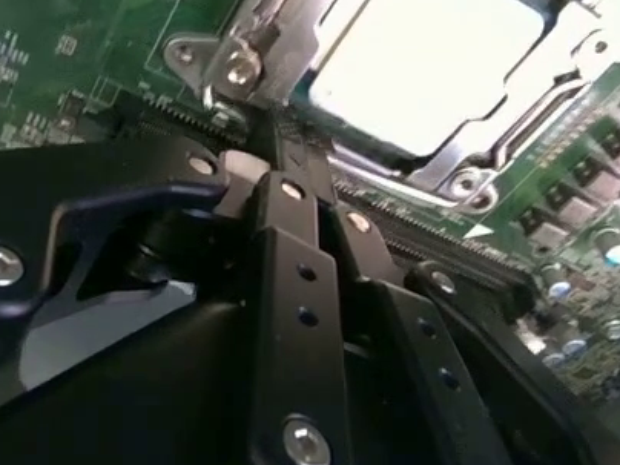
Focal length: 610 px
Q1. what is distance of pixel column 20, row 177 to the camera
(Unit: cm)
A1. Roughly 8.1 centimeters.

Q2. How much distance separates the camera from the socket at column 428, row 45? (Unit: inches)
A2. Roughly 5.4 inches.

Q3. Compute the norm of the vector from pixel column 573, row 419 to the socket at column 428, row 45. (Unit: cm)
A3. Roughly 8.1 centimeters.

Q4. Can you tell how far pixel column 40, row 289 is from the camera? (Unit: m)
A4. Roughly 0.068 meters.

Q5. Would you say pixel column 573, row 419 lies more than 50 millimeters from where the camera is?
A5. Yes.

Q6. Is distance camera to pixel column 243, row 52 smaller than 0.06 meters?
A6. No.

